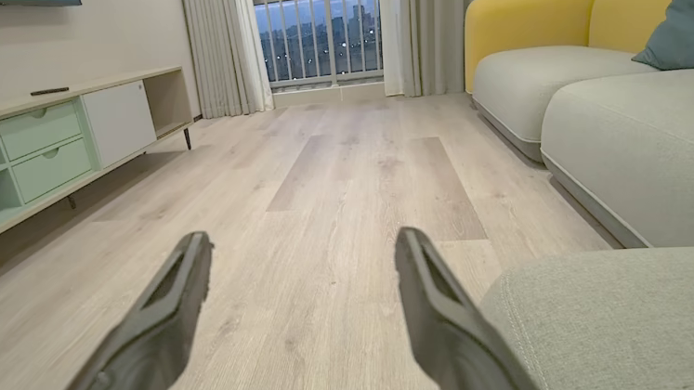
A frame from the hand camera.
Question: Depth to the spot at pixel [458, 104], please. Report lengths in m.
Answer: It's about 3.054 metres away.

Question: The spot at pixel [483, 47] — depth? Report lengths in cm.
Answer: Roughly 274.4 centimetres.

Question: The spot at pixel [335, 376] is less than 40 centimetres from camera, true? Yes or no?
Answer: No.

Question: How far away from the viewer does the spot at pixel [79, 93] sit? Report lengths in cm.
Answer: Roughly 164.4 centimetres.

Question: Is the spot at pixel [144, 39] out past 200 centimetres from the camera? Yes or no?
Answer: Yes.

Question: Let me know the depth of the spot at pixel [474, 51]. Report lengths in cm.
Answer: The depth is 280.7 centimetres.

